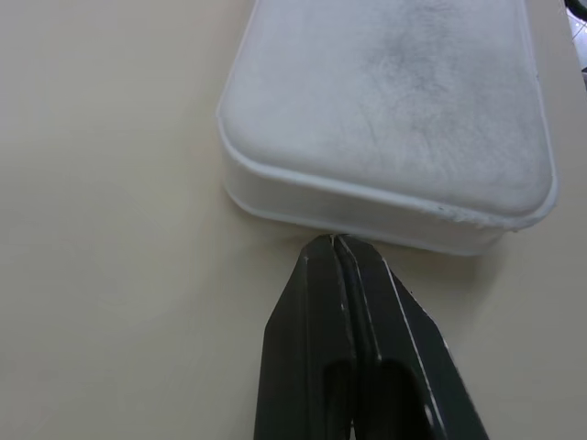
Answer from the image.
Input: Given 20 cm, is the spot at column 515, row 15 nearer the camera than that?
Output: Yes.
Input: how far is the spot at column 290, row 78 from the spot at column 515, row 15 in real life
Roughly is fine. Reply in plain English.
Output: Just about 8 cm.
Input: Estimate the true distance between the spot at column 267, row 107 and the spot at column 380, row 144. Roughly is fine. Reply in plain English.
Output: Looks like 3 cm.
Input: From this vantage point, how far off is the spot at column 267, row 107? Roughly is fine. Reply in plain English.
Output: I'd say 9 cm.
